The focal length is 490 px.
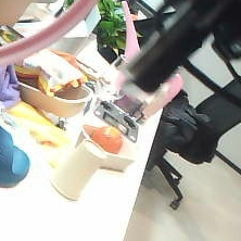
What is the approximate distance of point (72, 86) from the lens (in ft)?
3.59

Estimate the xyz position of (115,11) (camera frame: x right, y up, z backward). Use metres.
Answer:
(-0.016, 0.364, -1.614)

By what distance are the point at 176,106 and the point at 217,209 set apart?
1015 mm

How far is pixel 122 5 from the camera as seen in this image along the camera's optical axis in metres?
1.64

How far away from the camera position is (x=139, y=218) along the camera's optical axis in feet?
9.72

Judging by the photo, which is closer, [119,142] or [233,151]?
[119,142]

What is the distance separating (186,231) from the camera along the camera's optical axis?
3228mm

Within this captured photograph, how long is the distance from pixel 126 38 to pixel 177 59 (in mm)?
1431

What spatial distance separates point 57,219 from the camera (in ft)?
2.80

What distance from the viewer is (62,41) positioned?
1434 mm

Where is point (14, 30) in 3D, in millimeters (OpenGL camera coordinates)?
(-294, 248, -1348)

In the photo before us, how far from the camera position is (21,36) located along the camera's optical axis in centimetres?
130.0

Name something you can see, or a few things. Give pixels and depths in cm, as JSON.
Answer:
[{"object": "green potted plant", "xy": [108, 27], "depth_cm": 160.1}]

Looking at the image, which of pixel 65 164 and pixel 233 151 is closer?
pixel 65 164

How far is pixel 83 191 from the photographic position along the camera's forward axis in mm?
960

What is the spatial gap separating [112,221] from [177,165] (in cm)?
329.7

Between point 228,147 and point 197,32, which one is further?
point 228,147

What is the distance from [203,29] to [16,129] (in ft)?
2.60
